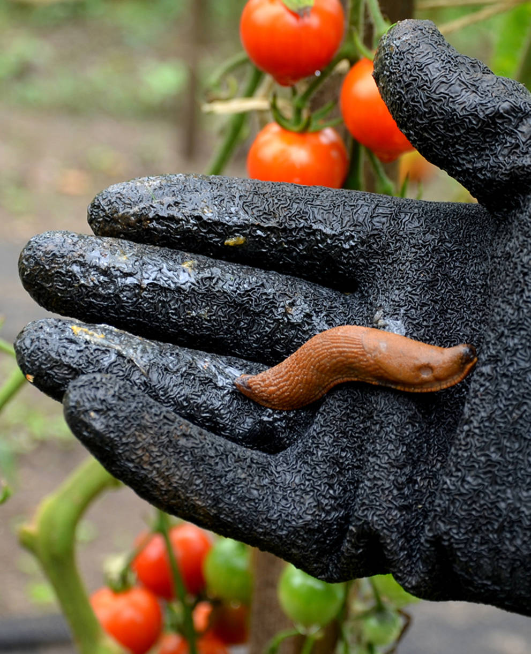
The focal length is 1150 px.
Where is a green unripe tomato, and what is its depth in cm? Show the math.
Position in the image: (308, 598)
Edge pixels: (278, 583), (337, 613)
Size in pixels = sqrt((337 - 278)^2 + (613 - 583)^2) = 66 px
Actual size: about 2.6 cm
Depth = focal length * actual size / size in pixels = 1150 * 2.6 / 66 = 45.3 cm
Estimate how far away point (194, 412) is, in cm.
38.7
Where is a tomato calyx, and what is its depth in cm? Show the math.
Position in the image: (305, 118)
Edge pixels: (272, 115), (342, 120)
Size in pixels = sqrt((342 - 272)^2 + (120 - 115)^2) = 70 px
Actual size: about 2.6 cm
Depth = focal length * actual size / size in pixels = 1150 * 2.6 / 70 = 42.7 cm
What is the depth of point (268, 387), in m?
0.388
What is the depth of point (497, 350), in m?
0.368
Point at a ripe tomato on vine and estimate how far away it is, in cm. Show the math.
Position in the image: (370, 114)
Edge pixels: (350, 68), (392, 160)
Size in pixels = sqrt((392 - 350)^2 + (160 - 68)^2) = 101 px
Actual size: about 3.6 cm
Depth = focal length * actual size / size in pixels = 1150 * 3.6 / 101 = 41.0 cm
